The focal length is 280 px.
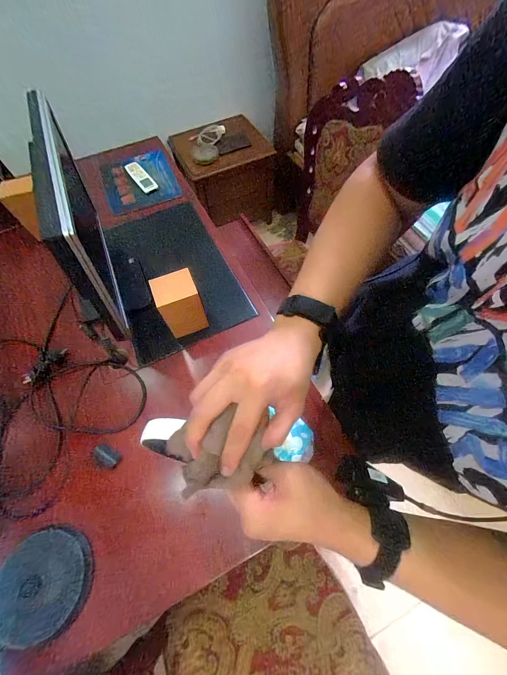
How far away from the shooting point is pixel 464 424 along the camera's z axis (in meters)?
0.230

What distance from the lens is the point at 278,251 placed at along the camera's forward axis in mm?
1143

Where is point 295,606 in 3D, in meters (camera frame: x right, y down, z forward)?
(0.099, 0.639, 0.652)

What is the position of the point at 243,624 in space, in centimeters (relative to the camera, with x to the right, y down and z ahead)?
(-2.2, 66.7, 64.0)

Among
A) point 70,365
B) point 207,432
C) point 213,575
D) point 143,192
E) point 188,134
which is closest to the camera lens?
point 207,432

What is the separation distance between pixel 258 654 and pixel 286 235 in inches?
69.52

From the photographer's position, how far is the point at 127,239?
2.523 feet

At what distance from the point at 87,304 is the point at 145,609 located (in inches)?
24.50

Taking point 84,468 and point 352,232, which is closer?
point 352,232

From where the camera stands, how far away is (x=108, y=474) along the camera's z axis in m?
0.560

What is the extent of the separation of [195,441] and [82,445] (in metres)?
0.479

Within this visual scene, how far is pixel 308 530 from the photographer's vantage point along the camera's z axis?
0.800ft

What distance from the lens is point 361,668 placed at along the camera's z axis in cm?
60.6

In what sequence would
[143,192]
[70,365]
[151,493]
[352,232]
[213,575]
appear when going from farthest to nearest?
[143,192], [70,365], [151,493], [213,575], [352,232]

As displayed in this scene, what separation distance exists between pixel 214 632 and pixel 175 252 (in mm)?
962

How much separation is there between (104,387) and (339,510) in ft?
1.855

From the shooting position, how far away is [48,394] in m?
0.613

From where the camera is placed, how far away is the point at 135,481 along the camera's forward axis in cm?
55.0

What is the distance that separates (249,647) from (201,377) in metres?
0.623

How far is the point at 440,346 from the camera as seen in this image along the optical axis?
0.255 m

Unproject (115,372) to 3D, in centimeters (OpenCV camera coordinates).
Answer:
(-32.2, 8.2, 64.3)

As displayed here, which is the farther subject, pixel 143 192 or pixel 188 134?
pixel 188 134
